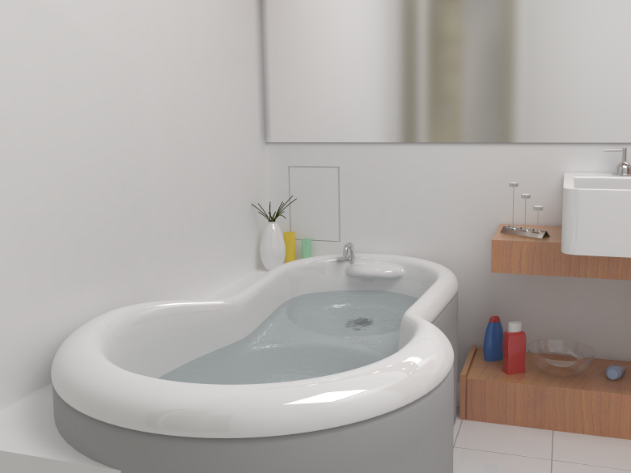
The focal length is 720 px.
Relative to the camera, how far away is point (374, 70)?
9.81 feet

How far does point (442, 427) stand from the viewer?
166 cm

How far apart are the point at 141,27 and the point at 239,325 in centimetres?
101

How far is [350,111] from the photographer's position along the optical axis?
10.0 ft

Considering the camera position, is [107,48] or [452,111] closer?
[107,48]

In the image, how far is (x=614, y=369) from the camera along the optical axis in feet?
8.78

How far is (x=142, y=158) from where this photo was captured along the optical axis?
7.52 feet

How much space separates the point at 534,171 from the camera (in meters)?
2.86

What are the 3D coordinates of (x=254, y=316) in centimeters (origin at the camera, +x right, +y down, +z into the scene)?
(-21, 28, 253)

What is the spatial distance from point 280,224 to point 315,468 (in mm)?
1922

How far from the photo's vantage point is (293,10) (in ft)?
10.0

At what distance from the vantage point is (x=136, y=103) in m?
2.24

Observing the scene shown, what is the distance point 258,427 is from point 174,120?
4.51 ft

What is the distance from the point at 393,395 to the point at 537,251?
1277 millimetres

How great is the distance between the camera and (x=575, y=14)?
8.85 ft

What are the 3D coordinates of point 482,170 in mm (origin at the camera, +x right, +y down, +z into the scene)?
(686, -272, 2926)

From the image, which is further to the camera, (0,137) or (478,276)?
(478,276)

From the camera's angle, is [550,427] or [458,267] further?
[458,267]

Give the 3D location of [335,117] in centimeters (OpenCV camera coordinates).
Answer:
(9, -51, 308)

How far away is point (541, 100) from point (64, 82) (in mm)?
1794

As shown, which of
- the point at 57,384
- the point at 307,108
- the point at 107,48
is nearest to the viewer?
the point at 57,384

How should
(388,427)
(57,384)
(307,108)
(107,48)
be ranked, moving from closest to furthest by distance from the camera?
(388,427), (57,384), (107,48), (307,108)

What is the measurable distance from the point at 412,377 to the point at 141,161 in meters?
1.19
